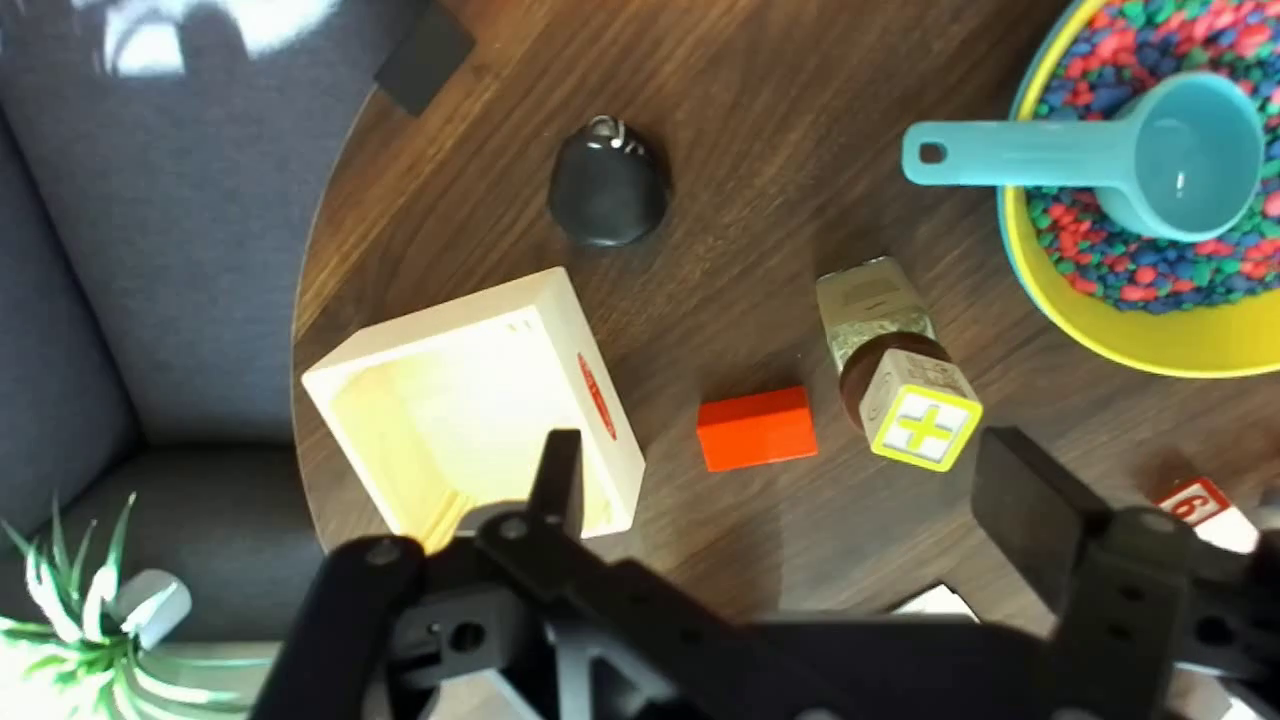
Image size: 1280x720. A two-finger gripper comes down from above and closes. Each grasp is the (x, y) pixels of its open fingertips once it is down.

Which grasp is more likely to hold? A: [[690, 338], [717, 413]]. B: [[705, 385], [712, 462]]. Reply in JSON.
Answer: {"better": "B", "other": "finger_hits_object"}

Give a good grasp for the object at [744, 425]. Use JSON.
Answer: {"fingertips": [[733, 362], [777, 469]]}

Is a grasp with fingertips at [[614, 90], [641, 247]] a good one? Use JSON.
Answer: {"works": true}

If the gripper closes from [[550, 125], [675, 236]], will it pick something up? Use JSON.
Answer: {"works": true}

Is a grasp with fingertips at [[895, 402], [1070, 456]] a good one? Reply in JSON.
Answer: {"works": false, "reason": "finger_hits_object"}

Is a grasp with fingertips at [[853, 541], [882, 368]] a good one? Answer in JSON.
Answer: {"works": false, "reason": "finger_hits_object"}

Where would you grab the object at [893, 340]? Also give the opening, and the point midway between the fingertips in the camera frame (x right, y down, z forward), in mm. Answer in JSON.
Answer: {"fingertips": [[828, 409], [989, 357]], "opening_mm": 61, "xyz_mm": [99, 7, 277]}

